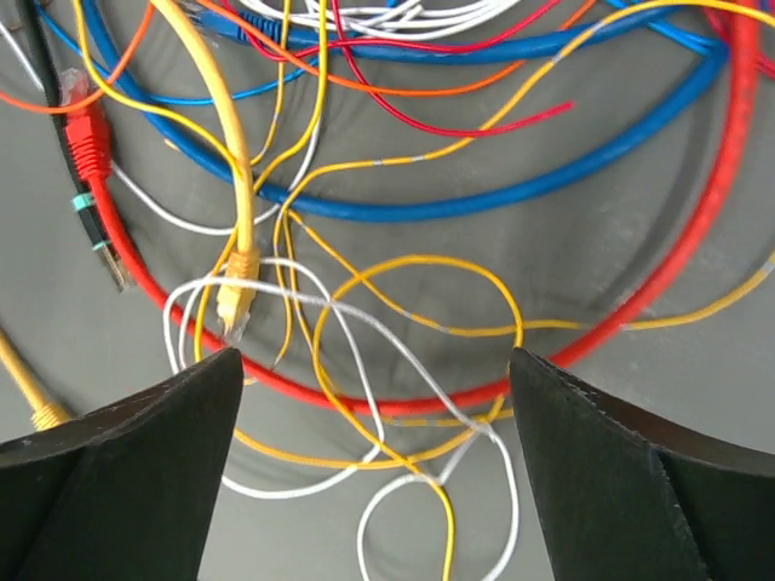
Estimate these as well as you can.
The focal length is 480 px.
The distance from the fingertips to the yellow plug at (235, 299) is 66 mm.
